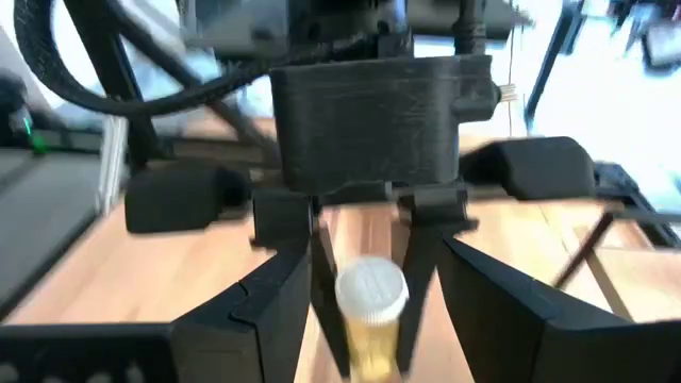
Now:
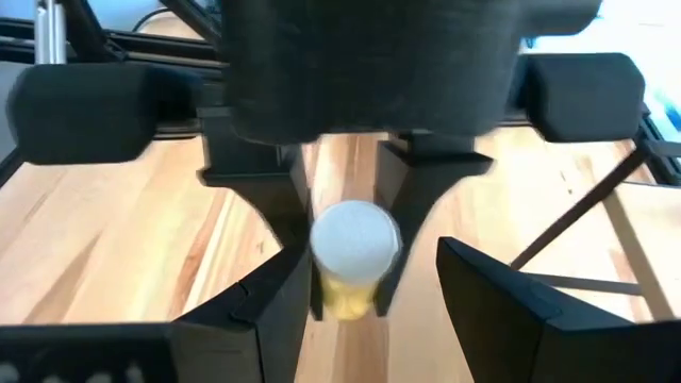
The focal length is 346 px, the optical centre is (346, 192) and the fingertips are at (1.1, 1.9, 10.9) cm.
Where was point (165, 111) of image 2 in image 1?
[228, 199]
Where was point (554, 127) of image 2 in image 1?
[519, 186]
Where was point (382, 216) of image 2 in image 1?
[392, 265]
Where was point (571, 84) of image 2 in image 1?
[528, 156]
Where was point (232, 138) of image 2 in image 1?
[275, 213]
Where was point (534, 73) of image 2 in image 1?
[500, 152]
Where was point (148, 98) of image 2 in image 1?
[218, 184]
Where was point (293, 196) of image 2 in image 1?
[321, 255]
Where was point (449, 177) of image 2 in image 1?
[443, 235]
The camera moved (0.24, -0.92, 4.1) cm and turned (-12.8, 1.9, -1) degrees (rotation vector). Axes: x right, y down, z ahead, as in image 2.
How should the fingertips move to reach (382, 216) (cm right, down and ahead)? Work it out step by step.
In image 1: (392, 265)
Lens distortion: small
Without the rotation = (392, 265) rotated by (12.8, -1.9, 1) degrees = (379, 187)
Shift in y = 187 - 216 = -29 px
Pixels from centre = 187 - 192 = -5 px
Depth = (focal length * move down - pixels from centre * move ahead) / shift = (346 * (-0.92) - (-5) * 4.1) / (-29) = (-318.32 - (-20.5)) / (-29) = -297.82 / (-29) = 10.3 cm
Right of the camera = (x - centre x) * depth / focal length = (382 - 346) * 10.3 / 346 = 1.1 cm
Down from the camera = (y - centre y) * depth / focal length = (216 - 192) * 10.3 / 346 = 0.7 cm
Offset = (right, down, depth) - fingertips = (1.1, 0.7, 10.3) - (1.1, 1.9, 10.9) = (0.0, -1.2, -0.6) cm
Between the fingers? maybe
